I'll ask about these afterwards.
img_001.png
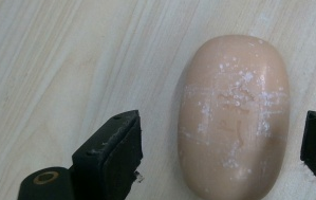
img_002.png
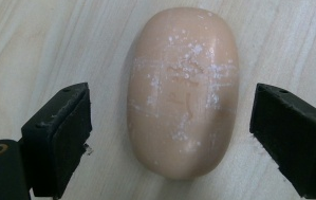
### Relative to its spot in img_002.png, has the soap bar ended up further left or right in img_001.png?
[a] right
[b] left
[a] right

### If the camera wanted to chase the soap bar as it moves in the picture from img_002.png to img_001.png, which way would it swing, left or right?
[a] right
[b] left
[a] right

